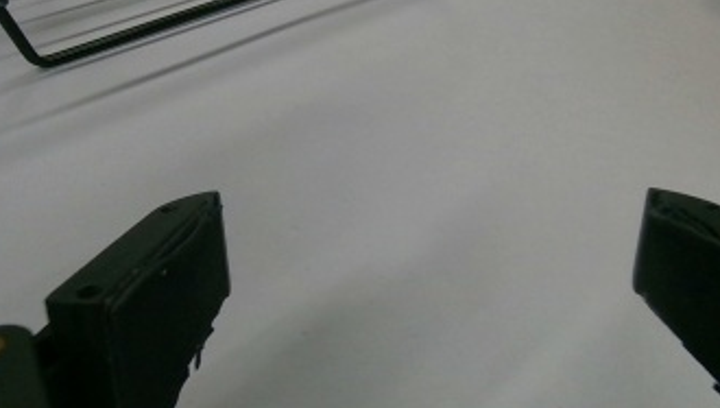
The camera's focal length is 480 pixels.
Of the spot at [236, 55] and the spot at [214, 382], the camera is closer to the spot at [214, 382].
The spot at [378, 208] lies at roughly 6.3 inches from the camera.
From the viewpoint of this photo, the spot at [522, 321] is 5.5 inches away.
From the camera, the spot at [478, 55] is more distant than the spot at [182, 171] by 1.7 inches.
Measured point to point, the spot at [522, 321] and the spot at [574, 186] are 2.3 inches apart.
A string stretched from the spot at [182, 171] to the spot at [214, 382] would measure 2.8 inches.
